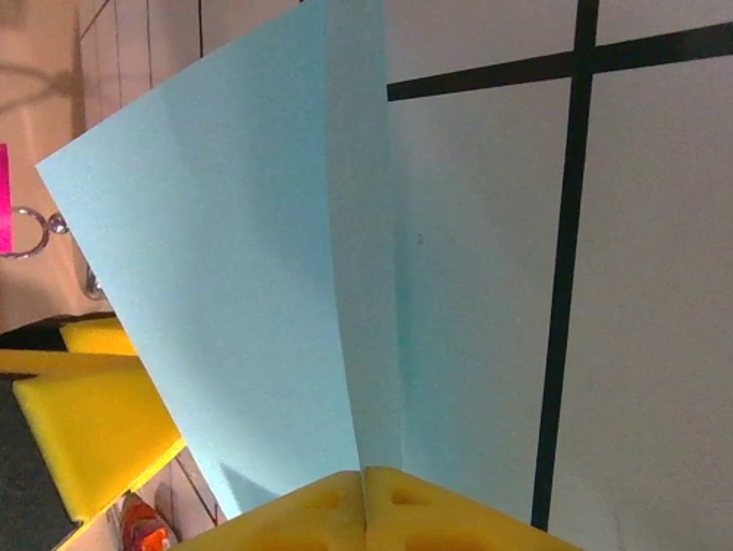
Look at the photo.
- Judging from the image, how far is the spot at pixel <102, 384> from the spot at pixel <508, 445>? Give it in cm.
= 9.1
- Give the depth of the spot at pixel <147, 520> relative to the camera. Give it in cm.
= 38.8
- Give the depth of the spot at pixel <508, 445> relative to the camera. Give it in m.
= 0.112
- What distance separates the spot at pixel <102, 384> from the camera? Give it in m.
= 0.132
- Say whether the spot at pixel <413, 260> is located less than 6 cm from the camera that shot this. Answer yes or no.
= No
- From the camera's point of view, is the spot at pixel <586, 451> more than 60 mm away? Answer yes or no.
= Yes
